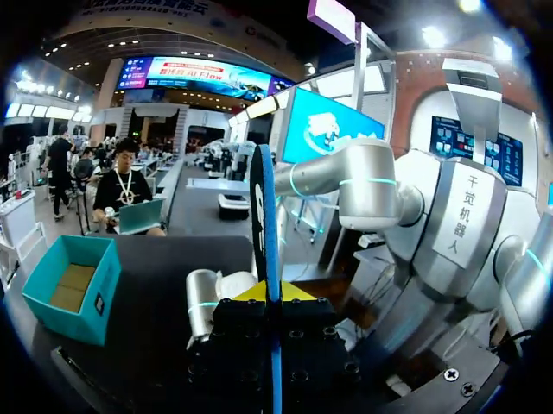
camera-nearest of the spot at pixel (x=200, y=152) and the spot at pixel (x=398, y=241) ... spot at pixel (x=398, y=241)
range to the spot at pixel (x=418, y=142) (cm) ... 174
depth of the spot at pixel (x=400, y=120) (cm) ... 189
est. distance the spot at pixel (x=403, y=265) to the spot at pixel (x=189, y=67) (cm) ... 672
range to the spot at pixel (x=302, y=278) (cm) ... 187
